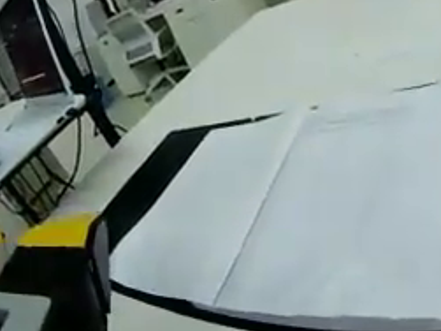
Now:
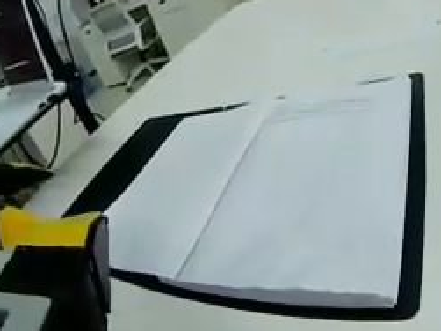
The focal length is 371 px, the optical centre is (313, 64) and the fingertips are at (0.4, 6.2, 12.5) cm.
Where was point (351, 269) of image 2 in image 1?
[406, 291]
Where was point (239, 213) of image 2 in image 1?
[279, 233]
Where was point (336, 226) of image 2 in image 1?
[386, 245]
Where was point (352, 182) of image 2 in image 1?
[399, 197]
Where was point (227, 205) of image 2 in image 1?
[265, 224]
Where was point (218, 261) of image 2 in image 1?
[259, 286]
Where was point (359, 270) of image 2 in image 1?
[415, 292]
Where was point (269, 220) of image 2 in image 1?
[313, 240]
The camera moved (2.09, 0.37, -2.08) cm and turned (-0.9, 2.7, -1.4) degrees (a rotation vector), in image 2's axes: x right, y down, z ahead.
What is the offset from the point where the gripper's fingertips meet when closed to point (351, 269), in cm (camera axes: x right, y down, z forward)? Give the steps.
In image 1: (406, 291)
Lens distortion: too large to triangulate
Estimated depth ≈ 23.4 cm
Right of the camera ≈ 2.6 cm
Down from the camera ≈ 14.5 cm
From the fingertips = (right, down, depth) - fingertips = (2.6, 14.5, 23.4) - (0.4, 6.2, 12.5) = (2.2, 8.3, 10.9) cm
If I closed now, would that point be between the fingertips? no
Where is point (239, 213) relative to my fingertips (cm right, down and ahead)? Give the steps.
In image 1: (279, 233)
Lens distortion: too large to triangulate
Estimated depth ≈ 32.8 cm
Right of the camera ≈ -7.0 cm
Down from the camera ≈ 14.2 cm
From the fingertips = (right, down, depth) - fingertips = (-7.0, 14.2, 32.8) - (0.4, 6.2, 12.5) = (-7.4, 8.0, 20.3) cm
If I closed now, would that point be between the fingertips? no
